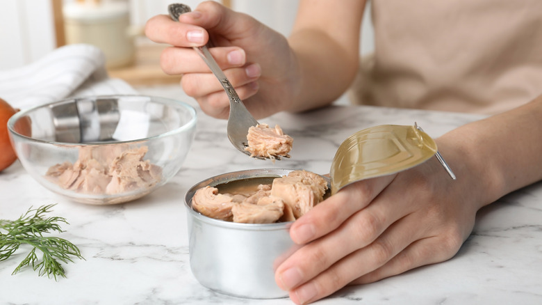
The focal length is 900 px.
For the open tin can, is its width over 0.07 m? Write 1 for yes and 0 for no. 1
What is the true length of the clear glass bowl at (103,145), not its size in pixels in metres? Roughly is fine. roughly 0.13 m
The fork at (235,104) and the peeled can lid at (379,154): which one is nearer to the camera? the peeled can lid
